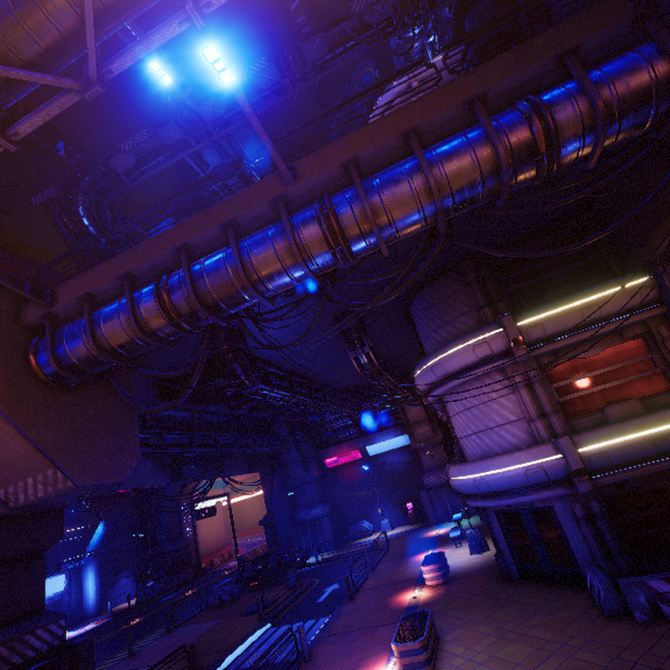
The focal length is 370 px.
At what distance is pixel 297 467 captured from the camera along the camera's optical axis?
35794mm

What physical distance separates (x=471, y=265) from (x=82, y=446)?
15.7m

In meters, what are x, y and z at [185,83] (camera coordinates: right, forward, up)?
(-6.25, 15.91, 10.53)

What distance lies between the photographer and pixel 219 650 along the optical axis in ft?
53.5

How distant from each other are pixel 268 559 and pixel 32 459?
22139 millimetres

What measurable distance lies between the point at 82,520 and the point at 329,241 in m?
51.9

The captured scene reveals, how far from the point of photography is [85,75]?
25.4 feet

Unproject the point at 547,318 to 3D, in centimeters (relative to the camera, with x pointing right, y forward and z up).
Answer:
(769, 1352, 58)

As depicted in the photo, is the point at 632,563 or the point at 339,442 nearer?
the point at 632,563

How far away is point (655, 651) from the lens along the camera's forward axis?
8.27m

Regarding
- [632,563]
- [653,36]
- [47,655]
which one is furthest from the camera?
[47,655]

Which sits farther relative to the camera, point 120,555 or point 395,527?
point 120,555

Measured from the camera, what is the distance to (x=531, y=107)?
8146mm

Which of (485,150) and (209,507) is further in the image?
(209,507)

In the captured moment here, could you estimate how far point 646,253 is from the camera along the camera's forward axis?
12.1m

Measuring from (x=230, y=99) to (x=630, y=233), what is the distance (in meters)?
16.4

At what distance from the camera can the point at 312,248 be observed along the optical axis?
931 cm

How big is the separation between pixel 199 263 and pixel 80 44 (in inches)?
188

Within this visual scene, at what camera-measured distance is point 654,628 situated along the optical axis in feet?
29.9

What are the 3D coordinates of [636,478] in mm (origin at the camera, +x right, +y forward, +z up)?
(10076, 12312, -4796)

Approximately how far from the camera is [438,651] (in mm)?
10920

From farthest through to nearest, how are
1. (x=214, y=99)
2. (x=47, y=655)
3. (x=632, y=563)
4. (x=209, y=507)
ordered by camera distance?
(x=209, y=507)
(x=214, y=99)
(x=47, y=655)
(x=632, y=563)

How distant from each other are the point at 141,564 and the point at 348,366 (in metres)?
35.4
